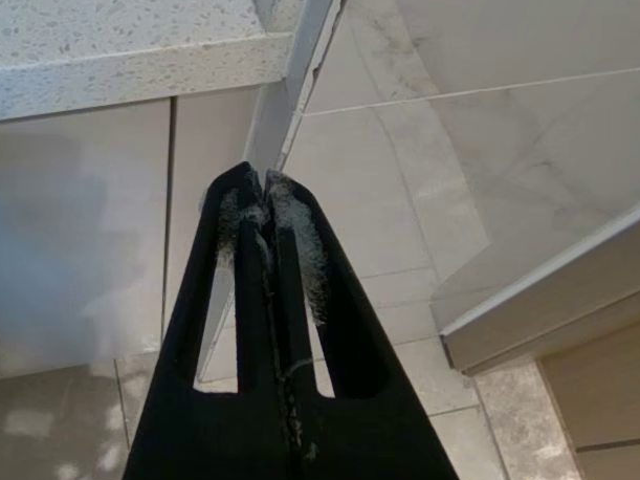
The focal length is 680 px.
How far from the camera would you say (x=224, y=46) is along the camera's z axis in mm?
298

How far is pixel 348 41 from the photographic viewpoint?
11.44 inches

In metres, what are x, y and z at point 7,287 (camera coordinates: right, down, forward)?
(-0.276, 0.043, 0.562)

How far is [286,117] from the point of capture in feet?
1.142

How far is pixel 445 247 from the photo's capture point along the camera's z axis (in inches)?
24.67

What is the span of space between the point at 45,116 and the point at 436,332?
74.7 cm

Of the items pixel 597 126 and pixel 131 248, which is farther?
pixel 131 248

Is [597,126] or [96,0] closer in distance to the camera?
[96,0]

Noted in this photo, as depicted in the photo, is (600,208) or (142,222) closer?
(142,222)

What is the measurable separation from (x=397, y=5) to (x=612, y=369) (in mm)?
744

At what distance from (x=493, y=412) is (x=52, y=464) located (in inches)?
24.57

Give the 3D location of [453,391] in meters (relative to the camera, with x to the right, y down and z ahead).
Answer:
(0.182, 0.215, 1.016)

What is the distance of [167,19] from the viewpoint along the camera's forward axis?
0.961 ft

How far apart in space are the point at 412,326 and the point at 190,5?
2.268ft

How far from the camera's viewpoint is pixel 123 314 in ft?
2.386

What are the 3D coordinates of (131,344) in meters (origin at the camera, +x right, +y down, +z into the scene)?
(-0.248, 0.137, 0.861)

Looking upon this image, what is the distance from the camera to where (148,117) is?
0.361 meters

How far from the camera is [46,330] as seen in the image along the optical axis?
2.327 feet

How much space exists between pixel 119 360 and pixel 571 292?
1.912 feet

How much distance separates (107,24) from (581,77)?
0.829 feet

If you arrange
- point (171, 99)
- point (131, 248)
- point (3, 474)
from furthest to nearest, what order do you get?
point (3, 474) → point (131, 248) → point (171, 99)

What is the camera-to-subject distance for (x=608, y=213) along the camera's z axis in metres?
0.632

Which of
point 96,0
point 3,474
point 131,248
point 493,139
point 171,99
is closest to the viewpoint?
point 96,0
